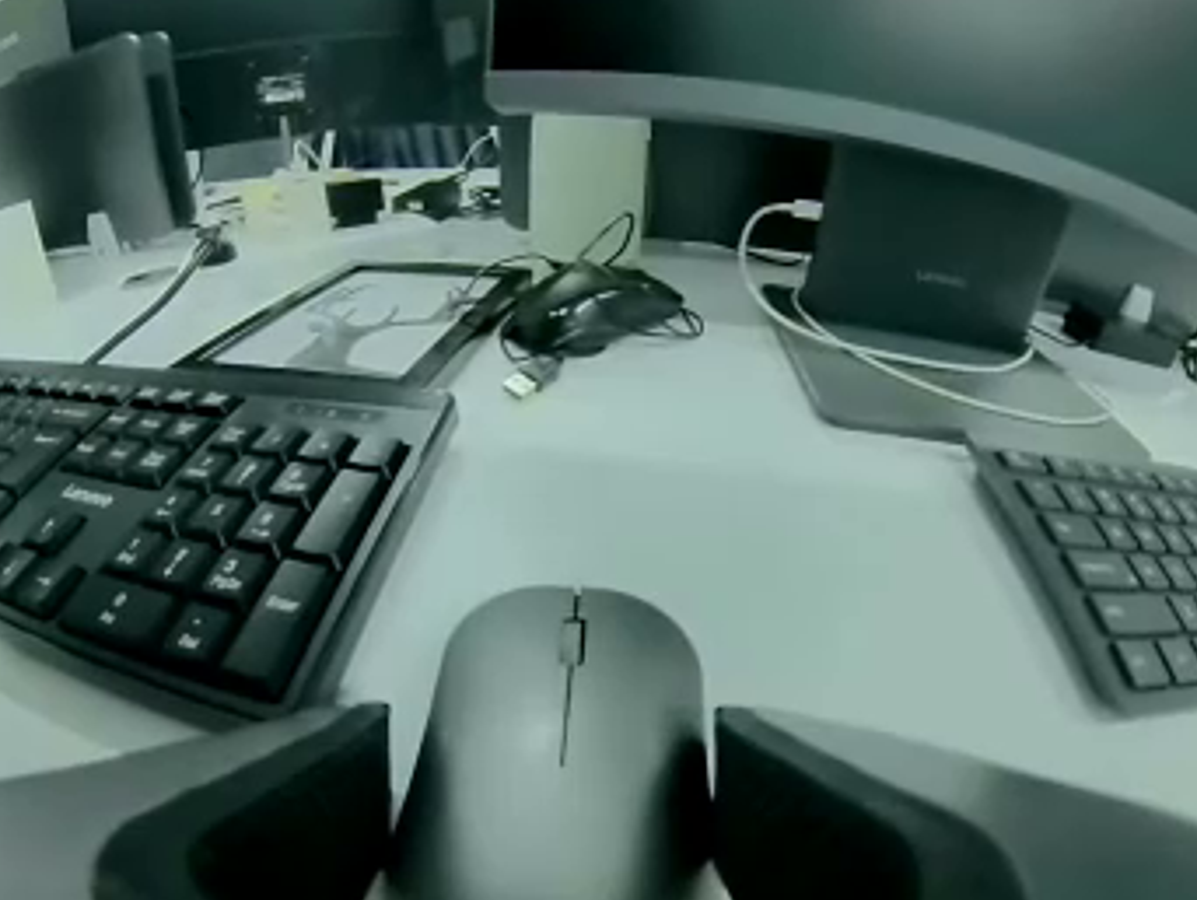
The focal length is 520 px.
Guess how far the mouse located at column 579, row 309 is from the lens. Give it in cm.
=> 28.5 cm.
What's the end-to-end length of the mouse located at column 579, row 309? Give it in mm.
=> 94 mm.
